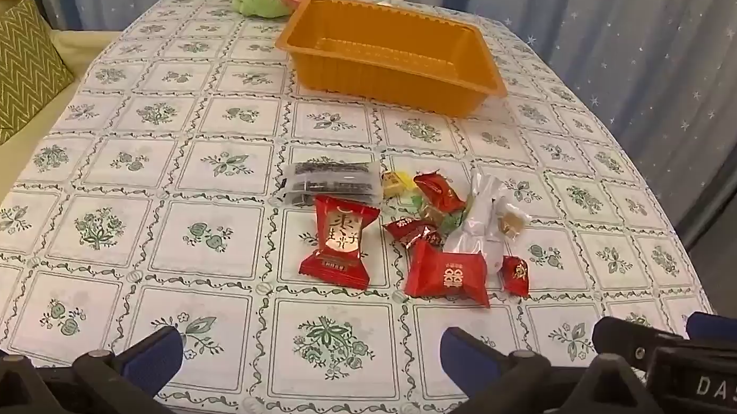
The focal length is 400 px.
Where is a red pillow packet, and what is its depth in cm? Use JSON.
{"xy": [342, 221], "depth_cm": 29.0}
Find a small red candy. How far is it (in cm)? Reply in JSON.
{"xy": [515, 270], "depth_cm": 28.9}
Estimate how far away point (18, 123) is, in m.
0.908
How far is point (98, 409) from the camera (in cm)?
7.3
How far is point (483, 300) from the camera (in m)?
0.276
